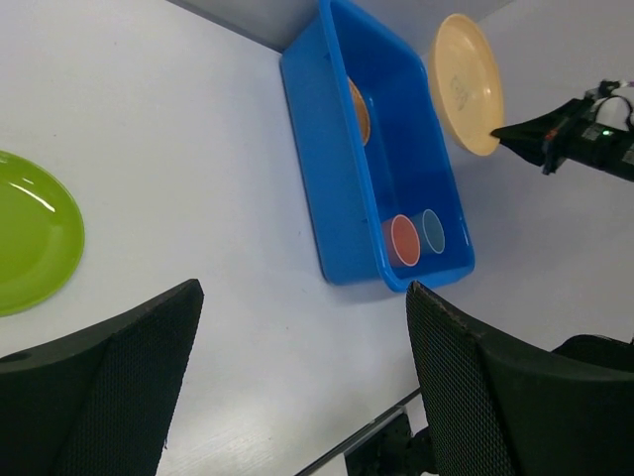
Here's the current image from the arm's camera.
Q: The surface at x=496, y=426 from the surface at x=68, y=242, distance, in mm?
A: It's about 419 mm.
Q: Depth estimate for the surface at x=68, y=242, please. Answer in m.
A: It's 0.382 m away.
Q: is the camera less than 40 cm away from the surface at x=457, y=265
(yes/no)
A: no
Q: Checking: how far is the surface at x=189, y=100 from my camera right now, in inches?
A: The surface at x=189, y=100 sits about 21.6 in away.
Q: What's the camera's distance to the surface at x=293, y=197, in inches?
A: 26.2 in or so.
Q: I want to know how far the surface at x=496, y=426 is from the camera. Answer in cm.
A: Roughly 7.1 cm from the viewpoint.
